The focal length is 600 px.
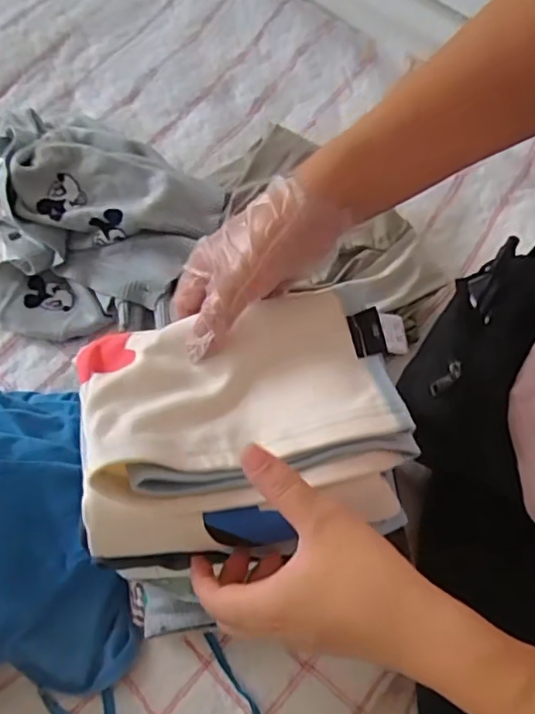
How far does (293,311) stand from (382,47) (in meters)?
0.572

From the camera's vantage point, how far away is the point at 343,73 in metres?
0.799

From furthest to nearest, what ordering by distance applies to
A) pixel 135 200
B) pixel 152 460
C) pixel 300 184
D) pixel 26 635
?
pixel 135 200 > pixel 26 635 > pixel 300 184 > pixel 152 460

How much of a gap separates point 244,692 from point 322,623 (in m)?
0.272

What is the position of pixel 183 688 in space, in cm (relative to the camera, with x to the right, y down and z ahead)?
(-7.1, 28.4, 47.6)

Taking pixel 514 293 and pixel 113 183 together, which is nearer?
pixel 514 293

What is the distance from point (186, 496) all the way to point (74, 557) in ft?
0.734

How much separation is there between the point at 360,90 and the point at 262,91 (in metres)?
0.119

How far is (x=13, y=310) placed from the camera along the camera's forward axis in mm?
624

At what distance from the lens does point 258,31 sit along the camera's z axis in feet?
2.704

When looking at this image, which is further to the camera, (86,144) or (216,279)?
(86,144)

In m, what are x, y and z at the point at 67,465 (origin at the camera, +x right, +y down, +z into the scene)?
(-0.177, 0.098, 0.514)

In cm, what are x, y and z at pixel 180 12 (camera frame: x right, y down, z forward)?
(-11.5, -43.6, 82.9)

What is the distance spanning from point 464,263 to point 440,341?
0.595 feet

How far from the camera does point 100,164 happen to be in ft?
2.024

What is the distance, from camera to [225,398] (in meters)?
0.356

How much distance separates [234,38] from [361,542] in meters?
0.733

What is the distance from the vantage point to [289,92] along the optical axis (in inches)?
30.55

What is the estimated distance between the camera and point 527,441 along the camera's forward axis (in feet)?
1.359

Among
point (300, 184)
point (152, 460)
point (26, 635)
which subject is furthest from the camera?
point (26, 635)

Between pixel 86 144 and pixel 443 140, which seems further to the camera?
pixel 86 144

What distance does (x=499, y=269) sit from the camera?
1.506 ft

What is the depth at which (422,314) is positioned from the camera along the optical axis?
640mm
